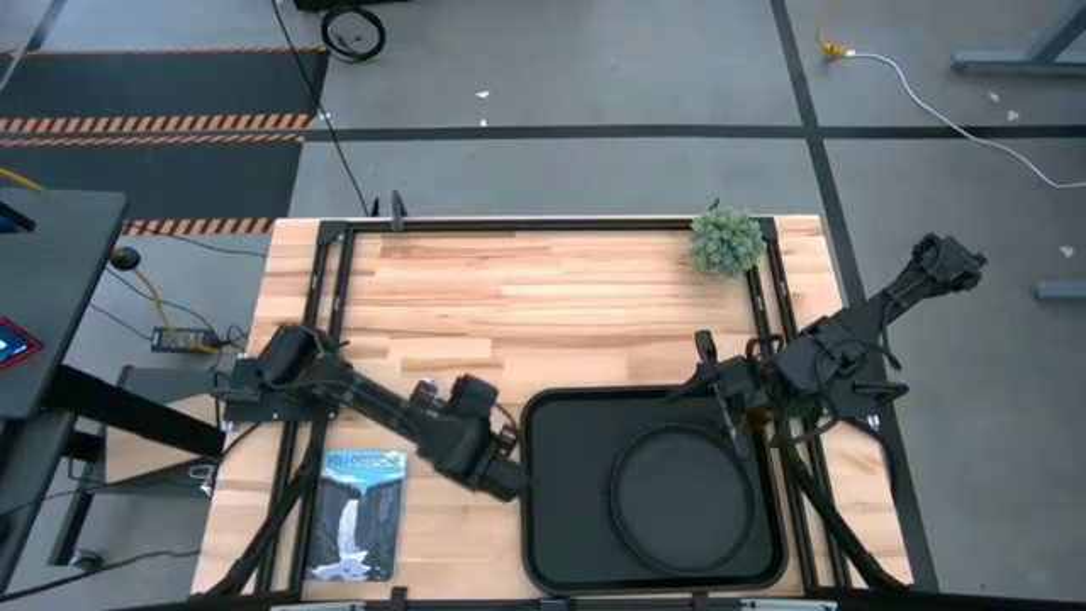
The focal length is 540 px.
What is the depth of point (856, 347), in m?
0.701
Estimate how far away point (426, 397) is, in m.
0.830
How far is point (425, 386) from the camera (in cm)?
83.2
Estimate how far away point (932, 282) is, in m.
0.722
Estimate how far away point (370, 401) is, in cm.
65.0
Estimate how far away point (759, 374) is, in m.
0.716
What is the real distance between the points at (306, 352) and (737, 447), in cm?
56.1
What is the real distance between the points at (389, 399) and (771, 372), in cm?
49.2
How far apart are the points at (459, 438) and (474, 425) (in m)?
0.029
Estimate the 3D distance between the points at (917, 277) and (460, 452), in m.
0.648
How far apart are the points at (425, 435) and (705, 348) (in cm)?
39.0
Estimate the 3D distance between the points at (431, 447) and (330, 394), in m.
0.136
